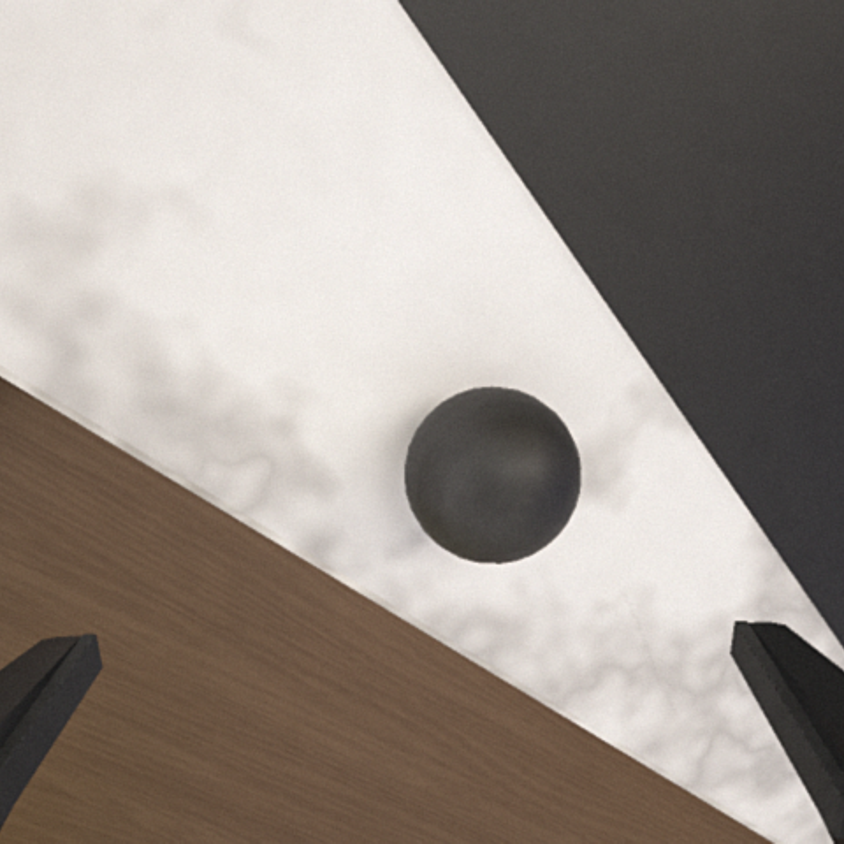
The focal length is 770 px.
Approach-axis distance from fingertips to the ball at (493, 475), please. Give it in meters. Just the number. 0.020
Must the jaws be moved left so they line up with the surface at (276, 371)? yes
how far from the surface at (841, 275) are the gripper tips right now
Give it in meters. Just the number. 0.102
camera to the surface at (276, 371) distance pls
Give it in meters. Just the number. 0.114
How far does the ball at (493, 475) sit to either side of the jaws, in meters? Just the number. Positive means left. -0.009
